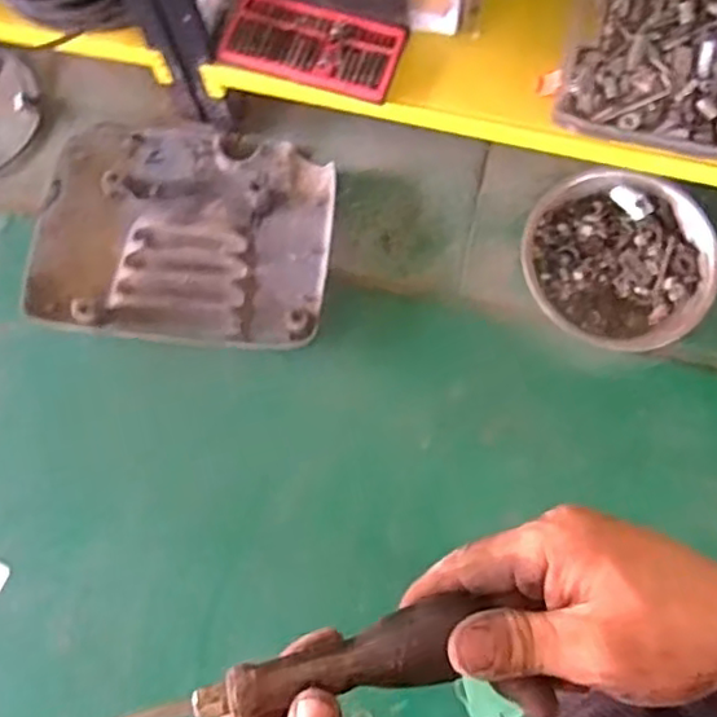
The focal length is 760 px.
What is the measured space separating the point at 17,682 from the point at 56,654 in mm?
71

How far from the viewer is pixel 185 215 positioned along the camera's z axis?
150.4cm

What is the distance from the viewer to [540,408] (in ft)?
4.681

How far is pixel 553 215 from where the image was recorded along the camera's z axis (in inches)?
56.03

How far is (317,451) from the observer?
54.12 inches

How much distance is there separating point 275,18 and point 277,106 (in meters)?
0.220

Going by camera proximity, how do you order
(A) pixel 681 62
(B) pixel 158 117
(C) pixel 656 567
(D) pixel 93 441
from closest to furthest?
(C) pixel 656 567, (A) pixel 681 62, (D) pixel 93 441, (B) pixel 158 117

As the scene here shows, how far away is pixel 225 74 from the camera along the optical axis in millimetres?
1344

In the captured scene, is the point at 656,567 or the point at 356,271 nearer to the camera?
the point at 656,567

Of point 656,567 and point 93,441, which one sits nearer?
point 656,567

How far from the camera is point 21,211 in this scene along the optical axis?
149.1 centimetres

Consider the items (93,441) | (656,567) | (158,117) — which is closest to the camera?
(656,567)

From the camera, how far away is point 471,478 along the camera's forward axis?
1.352 metres

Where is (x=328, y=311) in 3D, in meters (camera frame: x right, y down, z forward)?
(-0.059, -0.093, 1.481)

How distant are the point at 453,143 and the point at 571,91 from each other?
0.286 meters

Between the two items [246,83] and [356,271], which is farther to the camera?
[356,271]

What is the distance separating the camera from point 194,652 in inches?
48.90

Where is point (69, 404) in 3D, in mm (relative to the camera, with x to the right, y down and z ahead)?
(-533, 83, 1411)

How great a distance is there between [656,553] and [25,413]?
132.8cm

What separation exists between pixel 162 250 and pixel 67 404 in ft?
1.095

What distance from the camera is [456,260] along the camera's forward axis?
151.2 cm

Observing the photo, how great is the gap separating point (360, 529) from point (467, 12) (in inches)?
36.66

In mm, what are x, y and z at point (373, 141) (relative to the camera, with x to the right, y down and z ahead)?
(30, -438, 1507)
